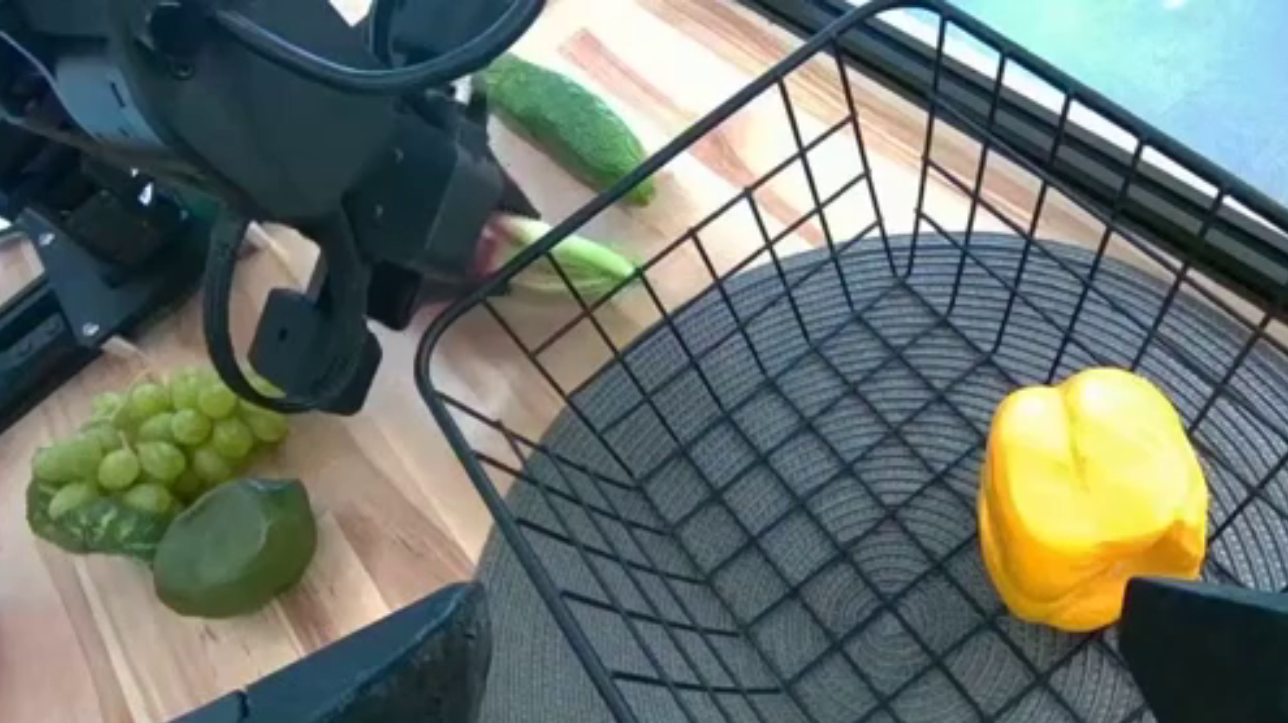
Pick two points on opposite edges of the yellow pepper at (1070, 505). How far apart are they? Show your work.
Real size ≈ 7.2 cm
Edges: (978, 534), (1200, 467)
Size in the image = √((1200 − 978)² + (534 − 467)²) = 232 px
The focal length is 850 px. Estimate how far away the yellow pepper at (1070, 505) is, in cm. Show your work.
Depth = focal length × real size ÷ size in the image = 850 × 7.2 ÷ 232 = 26.4 cm
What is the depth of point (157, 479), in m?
0.417
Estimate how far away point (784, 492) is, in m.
0.366
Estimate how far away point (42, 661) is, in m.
0.432
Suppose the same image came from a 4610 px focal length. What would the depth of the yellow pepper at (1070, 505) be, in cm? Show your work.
Depth = focal length × real size ÷ size in the image = 4610 × 7.2 ÷ 232 = 143.1 cm
